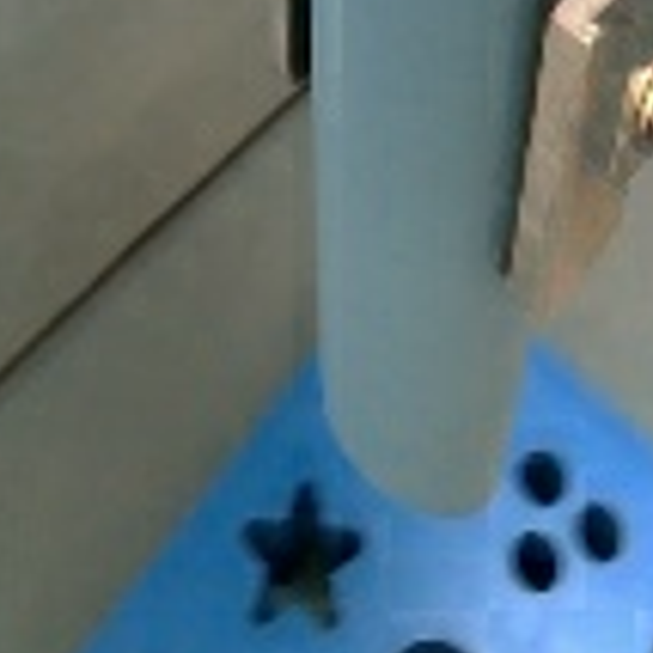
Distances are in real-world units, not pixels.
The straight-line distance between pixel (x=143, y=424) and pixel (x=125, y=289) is 5.6 centimetres.
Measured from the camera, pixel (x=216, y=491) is 36.6 centimetres away.
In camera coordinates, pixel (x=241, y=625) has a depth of 34.5 centimetres.
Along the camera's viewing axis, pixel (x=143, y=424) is 43.4 centimetres out.
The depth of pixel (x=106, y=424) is 43.4 centimetres.
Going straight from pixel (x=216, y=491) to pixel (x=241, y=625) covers 4.1 centimetres.
